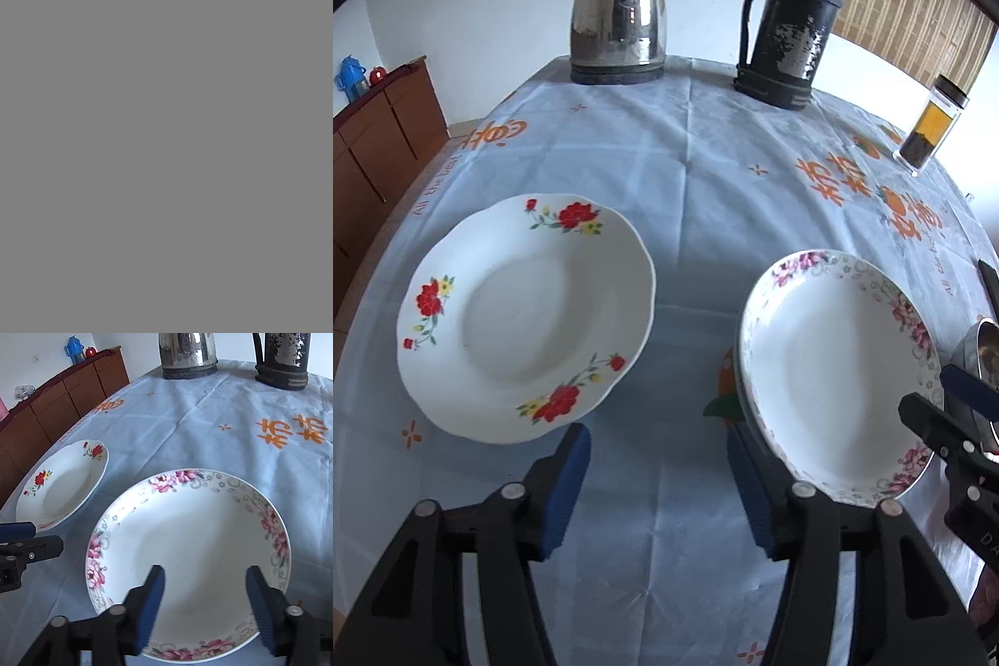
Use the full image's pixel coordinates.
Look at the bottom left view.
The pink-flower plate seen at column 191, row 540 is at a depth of 19.5 centimeters.
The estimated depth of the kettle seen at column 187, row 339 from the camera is 41.7 centimeters.
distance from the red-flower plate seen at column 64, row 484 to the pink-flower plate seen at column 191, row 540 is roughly 23.3 centimeters
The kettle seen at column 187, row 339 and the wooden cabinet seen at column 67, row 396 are 172.5 centimeters apart.
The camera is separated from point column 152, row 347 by 174.8 centimeters.
